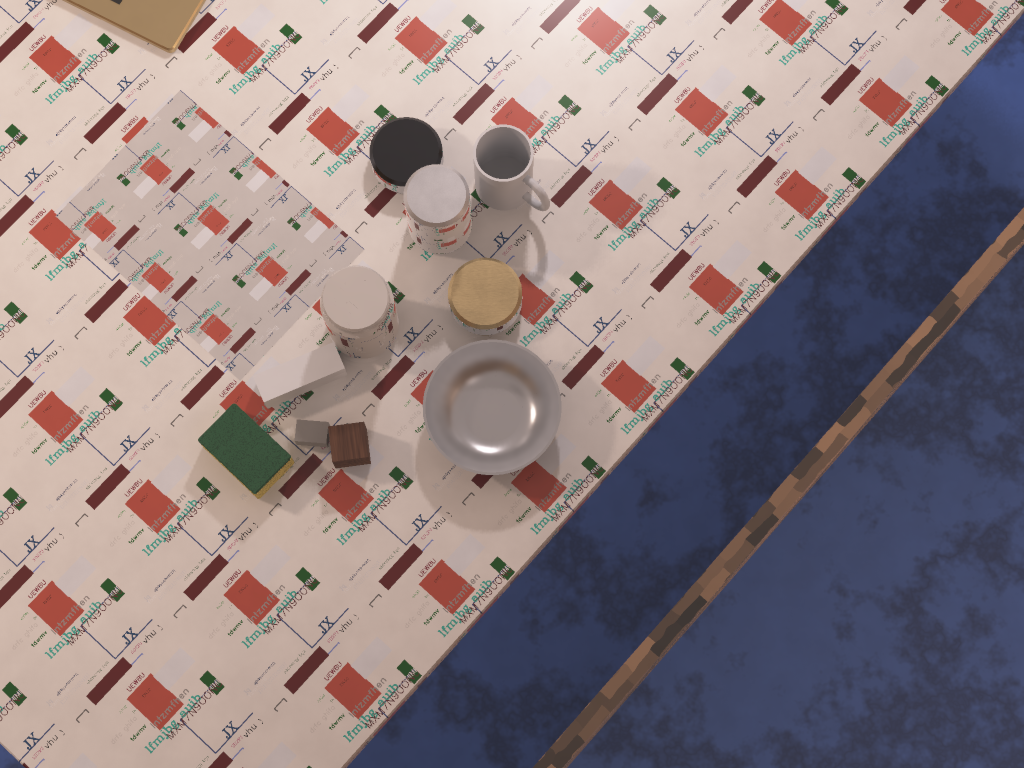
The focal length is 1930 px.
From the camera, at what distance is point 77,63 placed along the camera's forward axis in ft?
7.521

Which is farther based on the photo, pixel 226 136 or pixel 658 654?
pixel 226 136

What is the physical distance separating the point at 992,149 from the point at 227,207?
1412 mm

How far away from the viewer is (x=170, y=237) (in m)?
2.243

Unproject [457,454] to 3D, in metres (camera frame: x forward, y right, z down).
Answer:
(2.160, -0.061, 0.079)

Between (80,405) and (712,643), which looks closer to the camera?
(80,405)

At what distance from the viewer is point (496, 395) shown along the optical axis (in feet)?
7.201

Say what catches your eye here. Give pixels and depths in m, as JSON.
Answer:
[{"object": "mug", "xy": [506, 169], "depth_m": 2.256}]

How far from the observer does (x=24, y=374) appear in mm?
2206

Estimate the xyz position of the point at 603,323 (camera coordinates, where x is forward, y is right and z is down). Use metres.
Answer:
(2.218, 0.105, -0.070)

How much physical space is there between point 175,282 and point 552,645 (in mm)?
980

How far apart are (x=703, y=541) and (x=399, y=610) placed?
924 mm

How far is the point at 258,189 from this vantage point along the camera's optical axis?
7.401 ft

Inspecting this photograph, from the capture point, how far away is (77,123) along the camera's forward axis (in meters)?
2.275

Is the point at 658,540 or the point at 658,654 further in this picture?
the point at 658,540

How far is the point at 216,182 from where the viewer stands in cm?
225.8

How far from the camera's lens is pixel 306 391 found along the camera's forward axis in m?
2.197

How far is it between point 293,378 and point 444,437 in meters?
0.183
